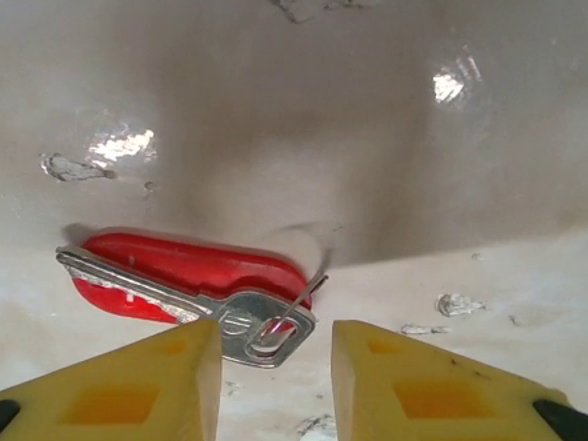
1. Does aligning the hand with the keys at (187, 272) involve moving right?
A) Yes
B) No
B
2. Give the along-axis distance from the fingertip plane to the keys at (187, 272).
15 mm
